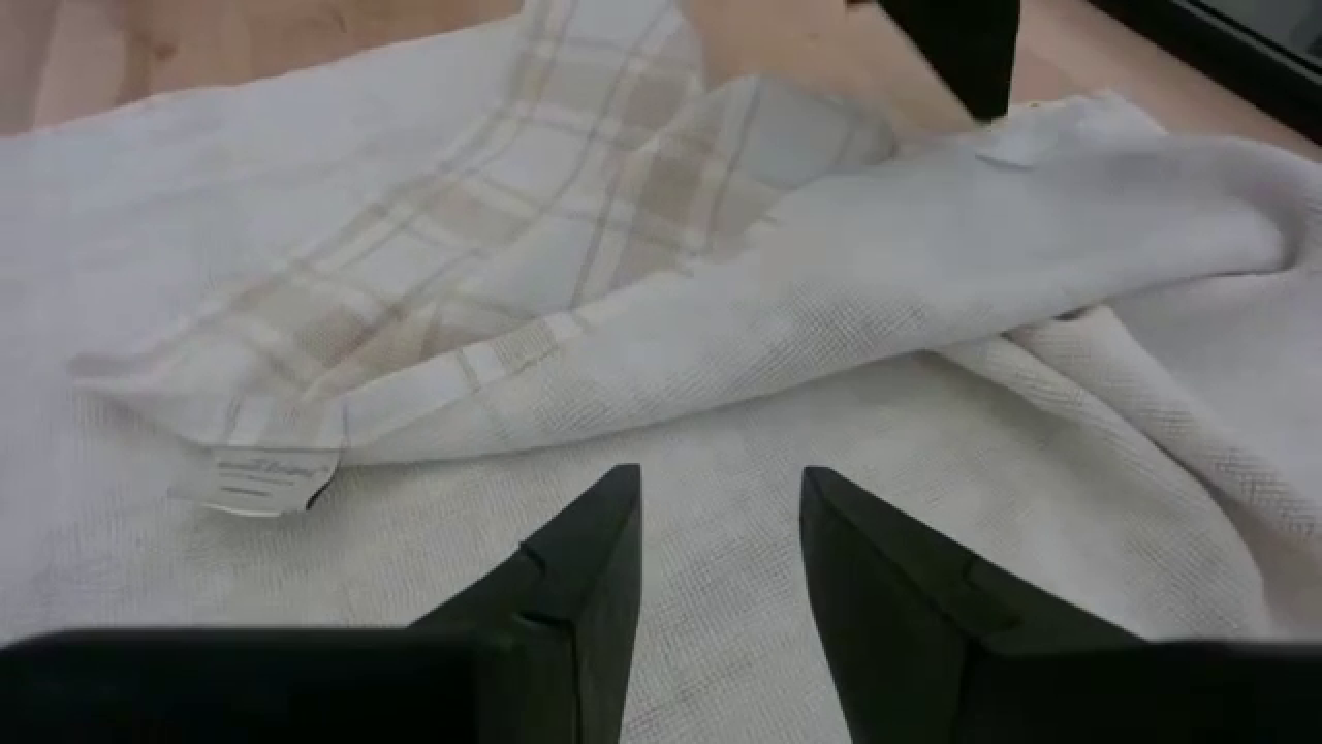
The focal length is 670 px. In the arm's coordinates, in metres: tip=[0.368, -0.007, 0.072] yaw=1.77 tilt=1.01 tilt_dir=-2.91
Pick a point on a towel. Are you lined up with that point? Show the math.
Towel: at (699, 286)
Going straight down, the gripper lands at: (719, 636)
Gap right in the image ≈ -0.003 m
Gap up in the image ≈ 0.101 m
Image right, in the arm's axes = (cos(yaw), sin(yaw)) = (cos(1.77), sin(1.77)) = (-0.198, 0.980)
Image up, in the arm's axes = (-sin(yaw), cos(yaw)) = (-0.980, -0.198)
Move = gap right * image right + gap up * image up = -0.003 * (-0.198, 0.980) + 0.101 * (-0.980, -0.198) = (-0.098, -0.023) m
Target = tip + move = (0.368, -0.007) + (-0.098, -0.023) = (0.270, -0.030) m
Distance to move = sqrt((-0.098)^2 + (-0.023)^2) = 0.101 m
Lined up (within 0.02 m)? 0.101 >= 0.02, so no
